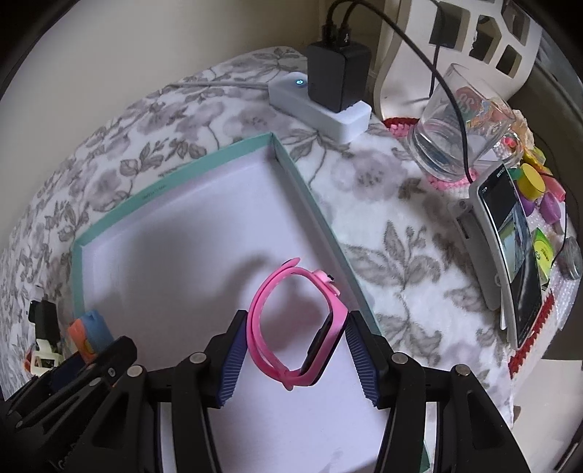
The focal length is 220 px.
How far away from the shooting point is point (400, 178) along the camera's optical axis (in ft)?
0.596

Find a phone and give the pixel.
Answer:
(510, 247)

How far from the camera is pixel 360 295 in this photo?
127 millimetres

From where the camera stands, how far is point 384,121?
212 mm

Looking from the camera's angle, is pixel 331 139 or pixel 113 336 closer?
pixel 113 336

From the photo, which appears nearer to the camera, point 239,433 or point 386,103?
point 239,433

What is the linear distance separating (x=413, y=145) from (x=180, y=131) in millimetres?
271

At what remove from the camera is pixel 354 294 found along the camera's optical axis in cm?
13.4

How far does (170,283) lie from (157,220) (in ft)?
0.204

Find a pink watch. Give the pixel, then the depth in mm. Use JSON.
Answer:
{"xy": [296, 327], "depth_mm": 145}

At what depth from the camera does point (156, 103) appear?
24.6 cm

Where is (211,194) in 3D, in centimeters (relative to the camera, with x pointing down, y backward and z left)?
(-5.4, -17.9, 7.3)

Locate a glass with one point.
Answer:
(454,125)

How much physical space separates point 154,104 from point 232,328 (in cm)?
37.5

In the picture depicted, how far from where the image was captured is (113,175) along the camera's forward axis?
0.203 metres

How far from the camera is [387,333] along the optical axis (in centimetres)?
14.2

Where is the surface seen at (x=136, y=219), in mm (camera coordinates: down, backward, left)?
(-35, -172, 152)

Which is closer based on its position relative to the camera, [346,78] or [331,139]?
[346,78]

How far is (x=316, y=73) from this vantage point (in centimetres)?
14.4

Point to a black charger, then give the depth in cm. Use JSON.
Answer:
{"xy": [337, 78], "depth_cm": 13.5}

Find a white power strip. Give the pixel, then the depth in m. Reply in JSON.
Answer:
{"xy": [323, 111], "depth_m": 0.178}

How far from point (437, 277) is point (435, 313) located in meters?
0.029
